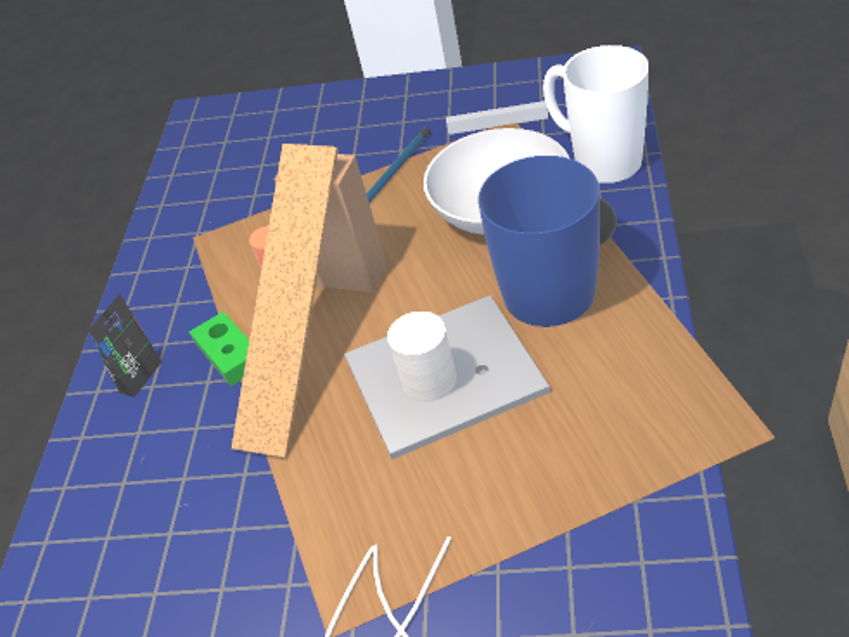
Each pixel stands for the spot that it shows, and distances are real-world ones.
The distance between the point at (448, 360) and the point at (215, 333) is 0.23 m.
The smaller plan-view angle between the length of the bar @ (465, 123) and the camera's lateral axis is 2 degrees.
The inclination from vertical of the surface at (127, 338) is 0 degrees.
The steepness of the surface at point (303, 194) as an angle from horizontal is 33 degrees.
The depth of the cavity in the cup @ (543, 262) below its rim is 0.10 m.
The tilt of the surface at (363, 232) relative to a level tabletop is 89 degrees.
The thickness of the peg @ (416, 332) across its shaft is 0.04 m.
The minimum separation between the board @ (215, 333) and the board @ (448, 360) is 0.07 m.
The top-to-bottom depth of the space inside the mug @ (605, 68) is 0.10 m.
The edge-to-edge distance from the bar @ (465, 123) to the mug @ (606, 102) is 0.04 m.
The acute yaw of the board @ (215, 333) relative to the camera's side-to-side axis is 55 degrees.
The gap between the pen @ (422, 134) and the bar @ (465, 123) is 0.02 m.
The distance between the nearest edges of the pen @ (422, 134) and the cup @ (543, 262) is 0.18 m.
